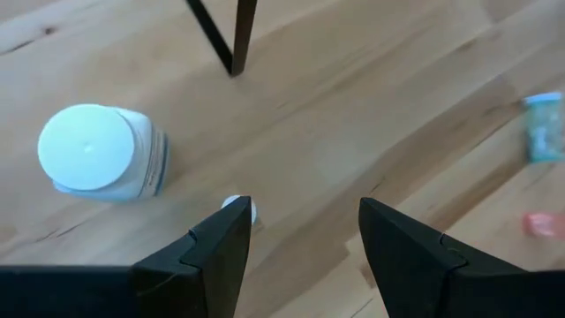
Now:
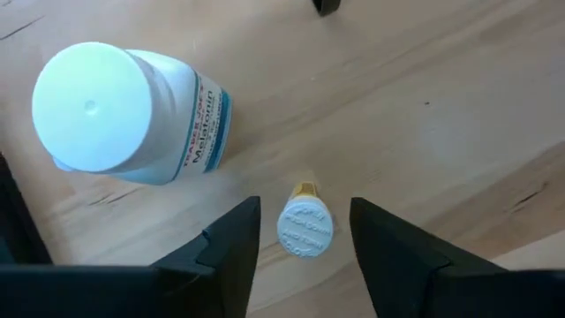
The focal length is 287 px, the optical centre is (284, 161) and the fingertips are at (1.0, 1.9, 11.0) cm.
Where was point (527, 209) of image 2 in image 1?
[376, 194]
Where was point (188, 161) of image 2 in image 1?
[147, 183]
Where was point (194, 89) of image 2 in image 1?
[151, 132]
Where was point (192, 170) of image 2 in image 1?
[147, 192]
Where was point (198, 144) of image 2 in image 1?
[152, 171]
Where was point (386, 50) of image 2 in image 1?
[279, 99]
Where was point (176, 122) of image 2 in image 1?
[143, 154]
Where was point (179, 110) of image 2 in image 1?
[144, 146]
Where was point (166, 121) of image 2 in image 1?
[139, 153]
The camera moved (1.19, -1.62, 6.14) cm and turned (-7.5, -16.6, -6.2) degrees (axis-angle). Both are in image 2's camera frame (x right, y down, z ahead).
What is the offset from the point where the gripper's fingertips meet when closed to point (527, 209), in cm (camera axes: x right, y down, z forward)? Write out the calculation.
Match in image 1: (376, 194)
Lens distortion: small
Without the rotation = (376, 194) rotated by (7.5, 16.6, 6.2) degrees = (476, 174)
Parallax in x = 476 - 527 = -51 px
Pixels from centre = 476 - 284 = 192 px
Depth = (focal length * move right - pixels from centre * move ahead) / parallax = (287 * 1.19 - 192 * 6.14) / (-51) = (341.53 - 1178.88) / (-51) = -837.35 / (-51) = 16.4 cm
Right of the camera ≈ 14.1 cm
Down from the camera ≈ 2.8 cm
Offset = (right, down, depth) - fingertips = (14.1, 2.8, 16.4) - (1.0, 1.9, 11.0) = (13.1, 0.9, 5.4) cm
Is that point where the fingertips would close? no
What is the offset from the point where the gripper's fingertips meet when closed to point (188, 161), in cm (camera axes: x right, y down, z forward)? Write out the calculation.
Match in image 1: (147, 183)
Lens distortion: small
Without the rotation = (147, 183) rotated by (7.5, 16.6, 6.2) degrees = (239, 136)
Parallax in x = 239 - 188 = 51 px
Pixels from centre = 239 - 284 = -45 px
Depth = (focal length * move right - pixels from centre * move ahead) / parallax = (287 * 1.19 - (-45) * 6.14) / 51 = (341.53 - (-276.3)) / 51 = 617.83 / 51 = 12.1 cm
Right of the camera = (x - centre x) * depth / focal length = (188 - 284) * 12.1 / 287 = -4.0 cm
Down from the camera = (y - centre y) * depth / focal length = (161 - 161) * 12.1 / 287 = 0.0 cm
Offset = (right, down, depth) - fingertips = (-4.0, 0.0, 12.1) - (1.0, 1.9, 11.0) = (-5.0, -1.9, 1.1) cm
Is that point where the fingertips would close? no
